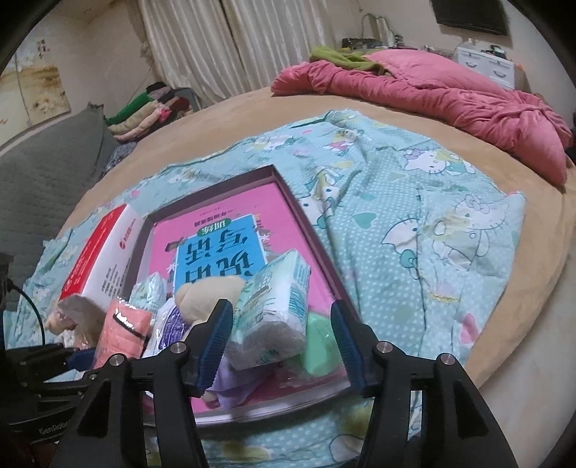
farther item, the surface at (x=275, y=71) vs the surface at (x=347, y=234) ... The surface at (x=275, y=71)
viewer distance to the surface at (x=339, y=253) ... 21 cm
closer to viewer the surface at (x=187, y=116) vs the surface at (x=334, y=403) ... The surface at (x=334, y=403)
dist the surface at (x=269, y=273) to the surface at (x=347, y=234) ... 12 cm
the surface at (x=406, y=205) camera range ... 23 cm
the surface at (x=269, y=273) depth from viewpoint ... 14 cm
